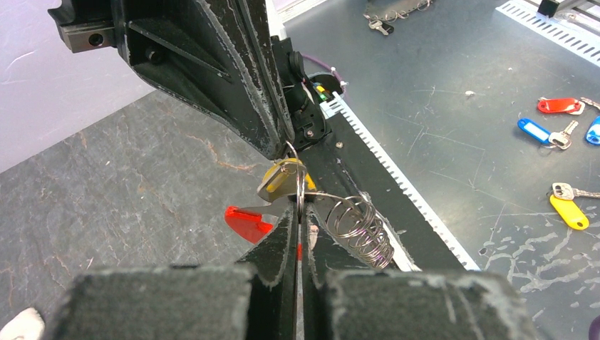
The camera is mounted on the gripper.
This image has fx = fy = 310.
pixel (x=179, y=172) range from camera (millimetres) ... 562
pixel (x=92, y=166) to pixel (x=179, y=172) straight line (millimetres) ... 221
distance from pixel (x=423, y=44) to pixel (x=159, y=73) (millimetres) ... 548
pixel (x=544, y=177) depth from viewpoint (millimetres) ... 390
